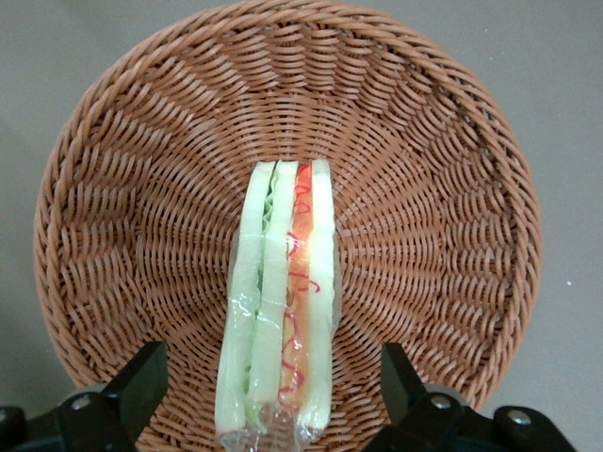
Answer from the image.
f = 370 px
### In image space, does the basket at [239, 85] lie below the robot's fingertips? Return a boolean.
False.

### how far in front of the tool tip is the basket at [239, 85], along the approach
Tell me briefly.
I'd say 0.092 m.

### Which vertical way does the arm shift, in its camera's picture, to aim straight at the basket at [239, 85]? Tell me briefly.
That's a move up.

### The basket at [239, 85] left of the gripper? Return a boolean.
true

